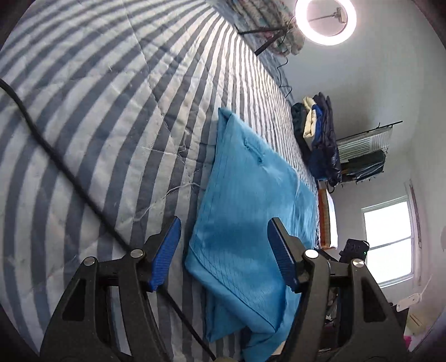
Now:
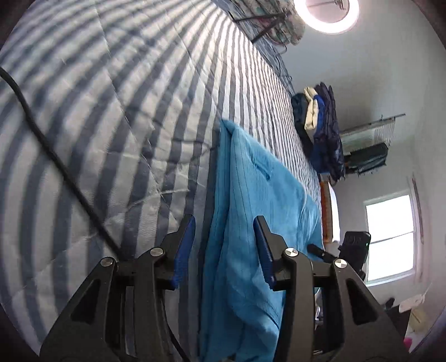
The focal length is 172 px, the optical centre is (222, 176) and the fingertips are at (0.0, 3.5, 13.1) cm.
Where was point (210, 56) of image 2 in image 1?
[223, 71]
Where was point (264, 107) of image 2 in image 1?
[267, 116]
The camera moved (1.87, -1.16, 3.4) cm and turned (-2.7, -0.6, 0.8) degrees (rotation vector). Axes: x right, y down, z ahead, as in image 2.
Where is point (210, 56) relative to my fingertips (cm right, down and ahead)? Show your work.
Match in image 1: (223, 71)
Lens distortion: too large to triangulate
Estimated depth ≈ 19.9 cm
Right of the camera ≈ -1.7 cm
Down from the camera ≈ -16.8 cm
Offset = (right, down, depth) - fingertips = (-1.7, -16.8, 19.9) - (0.0, 3.5, 13.1) = (-1.7, -20.3, 6.8) cm
Between the fingers? no
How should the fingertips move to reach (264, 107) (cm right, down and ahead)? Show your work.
Match in image 1: (267, 116)
Lens distortion: small
With the camera's turn undone = (267, 116) rotated by (2.7, 0.6, -0.8) degrees = (269, 106)
Parallax in x = 269 - 264 = 5 px, too small to triangulate
Estimated depth ≈ 31.6 cm
Right of the camera ≈ 8.2 cm
Down from the camera ≈ -13.8 cm
Offset = (right, down, depth) - fingertips = (8.2, -13.8, 31.6) - (0.0, 3.5, 13.1) = (8.2, -17.3, 18.5) cm
Between the fingers? no
